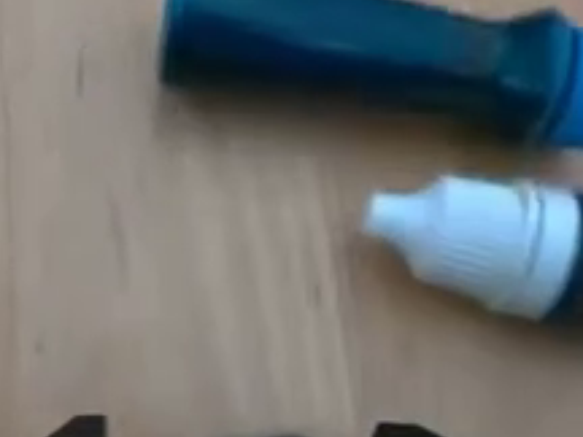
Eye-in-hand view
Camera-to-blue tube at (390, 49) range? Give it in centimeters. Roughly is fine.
Approximately 12 centimeters.
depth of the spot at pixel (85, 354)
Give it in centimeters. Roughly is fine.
The spot at pixel (85, 354) sits about 12 centimeters away.
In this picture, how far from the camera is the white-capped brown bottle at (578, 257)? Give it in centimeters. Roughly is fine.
It's about 12 centimeters away.
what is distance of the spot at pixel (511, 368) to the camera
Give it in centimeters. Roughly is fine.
Around 13 centimeters.
